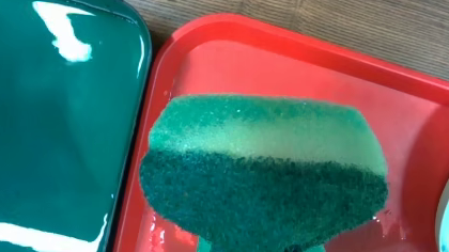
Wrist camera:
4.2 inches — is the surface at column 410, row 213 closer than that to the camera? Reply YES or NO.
NO
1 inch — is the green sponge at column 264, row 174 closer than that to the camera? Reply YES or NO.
NO
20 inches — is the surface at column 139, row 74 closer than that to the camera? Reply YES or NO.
YES
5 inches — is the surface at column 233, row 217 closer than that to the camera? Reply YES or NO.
YES
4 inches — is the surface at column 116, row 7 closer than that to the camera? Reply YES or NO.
NO
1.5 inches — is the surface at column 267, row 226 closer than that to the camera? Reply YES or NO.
NO
